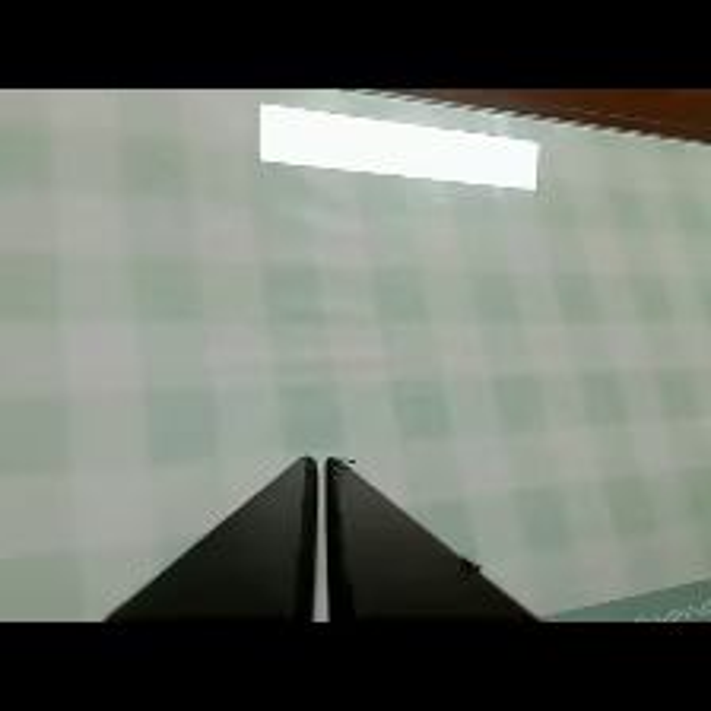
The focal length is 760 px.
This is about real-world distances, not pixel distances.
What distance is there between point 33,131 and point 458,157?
0.958 feet

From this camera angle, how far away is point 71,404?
1.280 feet

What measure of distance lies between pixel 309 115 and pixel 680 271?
1.097 feet

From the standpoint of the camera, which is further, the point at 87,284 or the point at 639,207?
the point at 639,207

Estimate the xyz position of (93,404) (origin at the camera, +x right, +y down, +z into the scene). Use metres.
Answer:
(-0.123, 0.019, 0.395)

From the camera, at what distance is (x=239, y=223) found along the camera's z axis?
465 mm

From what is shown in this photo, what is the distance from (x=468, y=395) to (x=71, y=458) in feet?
0.82

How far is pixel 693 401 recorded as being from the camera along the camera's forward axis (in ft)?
1.92

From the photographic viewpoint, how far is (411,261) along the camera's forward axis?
1.679 ft

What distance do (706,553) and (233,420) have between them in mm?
358

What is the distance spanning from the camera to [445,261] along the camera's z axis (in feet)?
1.72

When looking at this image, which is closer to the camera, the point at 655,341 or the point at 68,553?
the point at 68,553

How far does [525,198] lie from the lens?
57.4cm

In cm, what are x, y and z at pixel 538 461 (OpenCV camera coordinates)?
(13.7, 6.3, 50.6)

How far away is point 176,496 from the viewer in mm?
398

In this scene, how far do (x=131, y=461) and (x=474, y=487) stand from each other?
21.2 centimetres

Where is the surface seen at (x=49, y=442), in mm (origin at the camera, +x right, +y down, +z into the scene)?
(-141, 38, 380)

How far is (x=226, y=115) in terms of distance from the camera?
484mm

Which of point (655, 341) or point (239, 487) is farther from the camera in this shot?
point (655, 341)

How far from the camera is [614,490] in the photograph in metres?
0.53

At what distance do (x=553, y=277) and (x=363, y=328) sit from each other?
0.17m
